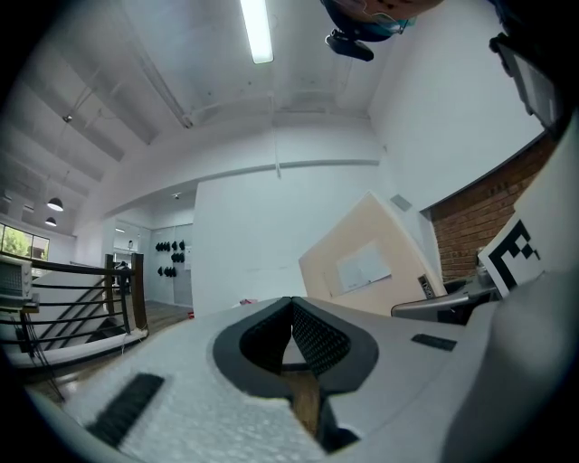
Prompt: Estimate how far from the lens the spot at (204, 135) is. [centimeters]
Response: The depth is 170 cm.

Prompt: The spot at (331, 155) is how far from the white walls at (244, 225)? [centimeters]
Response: Around 127 cm, point to point.

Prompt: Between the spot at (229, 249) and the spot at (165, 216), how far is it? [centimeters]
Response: 444 cm

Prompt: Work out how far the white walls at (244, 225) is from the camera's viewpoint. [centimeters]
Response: Approximately 136 cm.

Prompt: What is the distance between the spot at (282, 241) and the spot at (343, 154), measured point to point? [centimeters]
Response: 127 cm or so.

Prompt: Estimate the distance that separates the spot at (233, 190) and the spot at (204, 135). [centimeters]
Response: The distance is about 128 cm.

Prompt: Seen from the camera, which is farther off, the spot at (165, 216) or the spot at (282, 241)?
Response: The spot at (165, 216) lies farther out.

